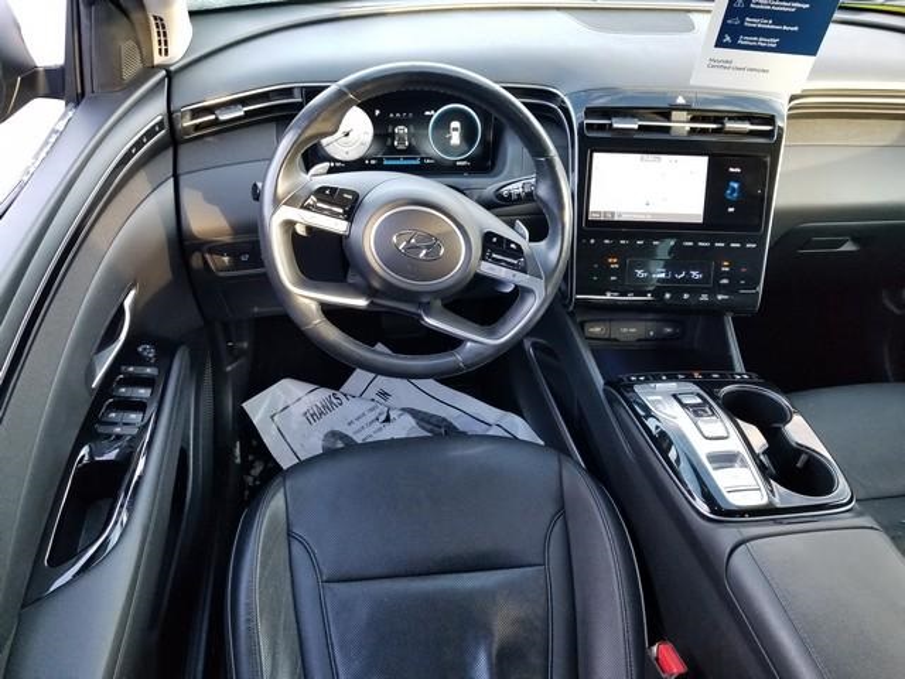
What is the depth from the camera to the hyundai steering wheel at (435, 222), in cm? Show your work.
Edge pixels: (259, 220), (574, 220)
Real size parallel to the image plane ≈ 38.2 cm
Size in pixels = 574 - 259 = 315 px
Focal length ≈ 680 px
Depth = focal length · real size / size in pixels = 680 · 38.2 / 315 = 82.5 cm
